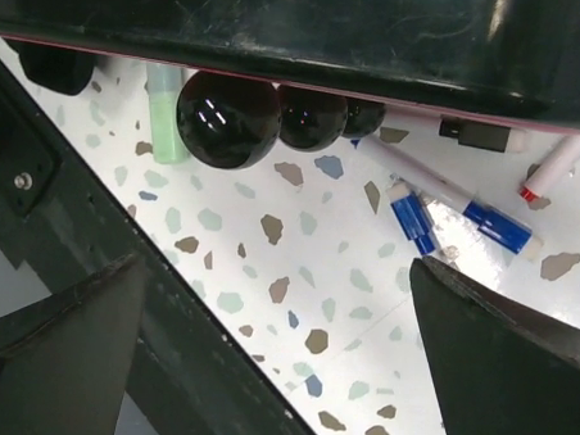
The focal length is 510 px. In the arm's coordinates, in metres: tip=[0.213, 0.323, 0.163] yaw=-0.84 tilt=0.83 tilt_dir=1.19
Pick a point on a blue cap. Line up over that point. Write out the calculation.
Blue cap: pixel (499, 227)
Going straight down, the gripper lands at: (391, 204)
Error right in the picture ≈ 0.056 m
Error up in the picture ≈ -0.008 m
Picture right, in the arm's axes = (cos(yaw), sin(yaw)) = (cos(-0.84), sin(-0.84)) = (0.667, -0.745)
Picture up, in the arm's axes = (-sin(yaw), cos(yaw)) = (0.745, 0.667)
Move = error right × picture right + error up × picture up = 0.056 × (0.667, -0.745) + (-0.008) × (0.745, 0.667) = (0.031, -0.047) m
Goal = tip + move = (0.213, 0.323) + (0.031, -0.047) = (0.244, 0.276) m
Length of the move = √(0.031² + (-0.047)²) = 0.056 m
Lined up before the move (within 0.02 m)? 0.056 ≥ 0.02, so no
